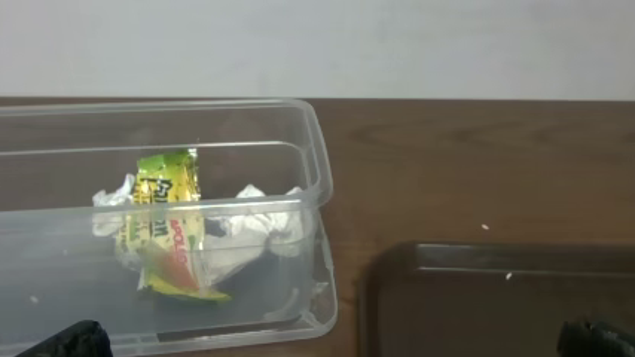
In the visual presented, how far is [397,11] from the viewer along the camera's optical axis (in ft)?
1.829

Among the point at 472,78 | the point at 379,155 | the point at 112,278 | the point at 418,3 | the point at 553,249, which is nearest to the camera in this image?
the point at 112,278

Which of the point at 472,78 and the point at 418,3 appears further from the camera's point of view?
the point at 472,78

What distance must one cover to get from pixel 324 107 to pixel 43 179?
1.069 ft

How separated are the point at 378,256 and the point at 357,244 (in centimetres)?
2.4

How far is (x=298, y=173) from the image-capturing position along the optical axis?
359mm

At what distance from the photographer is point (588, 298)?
324mm

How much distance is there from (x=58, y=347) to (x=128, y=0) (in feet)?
1.822

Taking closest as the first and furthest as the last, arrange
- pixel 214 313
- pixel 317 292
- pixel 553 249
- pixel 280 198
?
1. pixel 280 198
2. pixel 214 313
3. pixel 317 292
4. pixel 553 249

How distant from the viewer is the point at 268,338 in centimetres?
29.8

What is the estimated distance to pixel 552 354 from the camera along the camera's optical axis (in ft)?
0.937

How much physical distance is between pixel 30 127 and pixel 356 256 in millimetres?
249

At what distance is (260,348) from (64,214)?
13.4 cm

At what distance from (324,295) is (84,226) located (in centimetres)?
15.5

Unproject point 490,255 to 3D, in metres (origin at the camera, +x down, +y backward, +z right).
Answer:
(0.056, -0.351, 0.127)

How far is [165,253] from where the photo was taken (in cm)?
26.6

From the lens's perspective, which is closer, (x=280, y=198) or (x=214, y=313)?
(x=280, y=198)

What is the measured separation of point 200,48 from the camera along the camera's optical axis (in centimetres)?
58.5

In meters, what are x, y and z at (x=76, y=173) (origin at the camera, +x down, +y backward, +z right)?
(-0.004, -0.364, -0.179)

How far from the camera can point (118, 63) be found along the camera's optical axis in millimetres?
595

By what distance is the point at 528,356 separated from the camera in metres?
0.285

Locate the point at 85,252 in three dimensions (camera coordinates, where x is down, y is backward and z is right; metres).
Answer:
(0.039, -0.258, -0.122)

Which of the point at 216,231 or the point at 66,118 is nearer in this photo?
the point at 216,231
